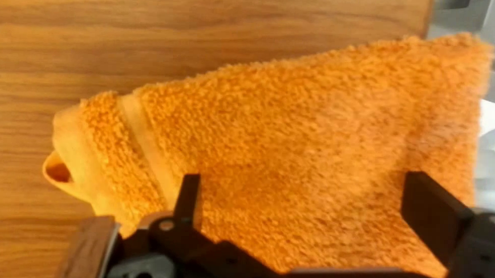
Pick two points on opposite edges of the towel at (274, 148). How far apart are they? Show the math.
Physical span ≈ 18.2 cm
Edge pixels: (53, 138), (474, 157)
Span in the image = sqrt((474 - 53)^2 + (157 - 138)^2) = 421 px
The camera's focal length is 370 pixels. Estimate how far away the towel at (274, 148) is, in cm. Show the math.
Distance from the camera = focal length * physical span / span in the image = 370 * 18.2 / 421 = 16.0 cm
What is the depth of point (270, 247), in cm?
17.2
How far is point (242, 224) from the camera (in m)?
0.17
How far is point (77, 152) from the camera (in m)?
0.16
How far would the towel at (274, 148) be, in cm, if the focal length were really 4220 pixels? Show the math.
Distance from the camera = focal length * physical span / span in the image = 4220 * 18.2 / 421 = 182.4 cm
